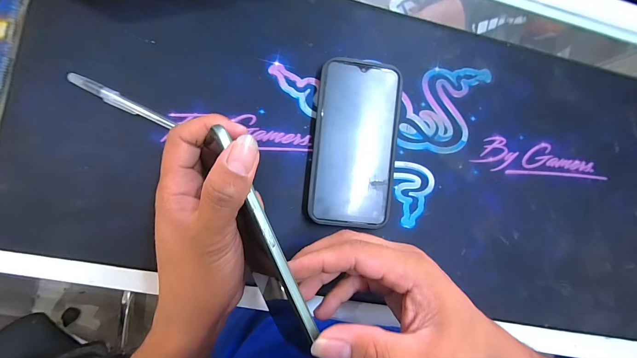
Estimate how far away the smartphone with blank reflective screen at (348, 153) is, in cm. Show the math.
Opposite edges: (363, 60), (346, 226)
Actual size ≈ 16.3 cm
Apparent size = √((363 − 346)² + (226 − 60)²) = 167 px
Focal length ≈ 290 px
Depth = focal length × actual size / apparent size = 290 × 16.3 / 167 = 28.3 cm
